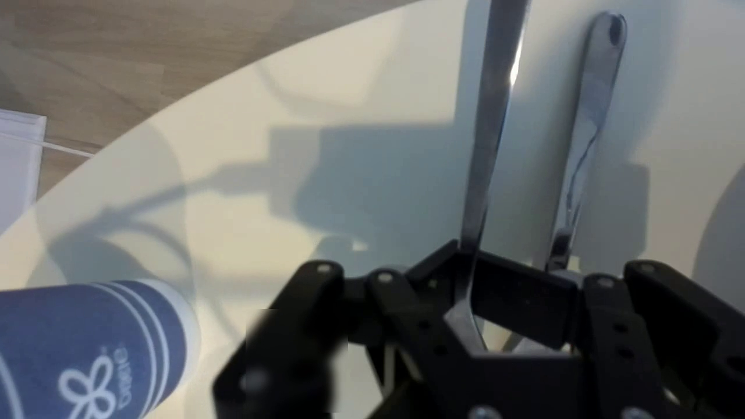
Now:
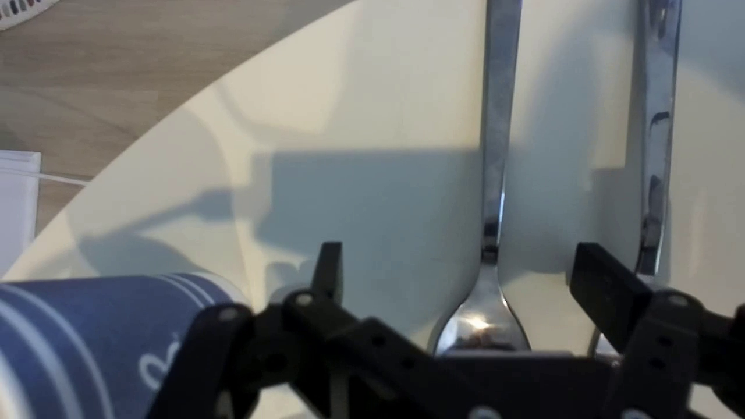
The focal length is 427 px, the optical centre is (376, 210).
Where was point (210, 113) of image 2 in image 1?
[171, 130]
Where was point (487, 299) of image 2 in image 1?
hidden
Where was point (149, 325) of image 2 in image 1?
[77, 340]
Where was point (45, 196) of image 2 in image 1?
[51, 160]
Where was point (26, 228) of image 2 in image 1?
[28, 193]
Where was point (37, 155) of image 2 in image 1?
[43, 118]
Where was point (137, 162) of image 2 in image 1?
[101, 168]
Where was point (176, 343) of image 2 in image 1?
[103, 356]
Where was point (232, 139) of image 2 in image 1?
[189, 156]
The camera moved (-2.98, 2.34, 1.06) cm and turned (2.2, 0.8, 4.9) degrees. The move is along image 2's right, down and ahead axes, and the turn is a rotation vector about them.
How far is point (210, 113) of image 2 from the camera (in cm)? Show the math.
Same point in image 1: (171, 130)
Lens distortion: small
Without the rotation = (171, 130) rotated by (-2.2, -0.8, -4.9) degrees = (159, 164)
Disparity in x = 159 − 210 = -51 px
Pixels from centre = 159 − 376 = -217 px
Depth = (focal length × move right − pixels from centre × move ahead) / disparity = (427 × (-2.98) − (-217) × 1.06) / (-51) = (-1272.46 − (-230.02)) / (-51) = -1042.44 / (-51) = 20.4 cm
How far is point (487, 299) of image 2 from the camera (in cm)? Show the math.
Same point in image 1: hidden, so can't triangulate
Depth by eye ≈ 17.2 cm
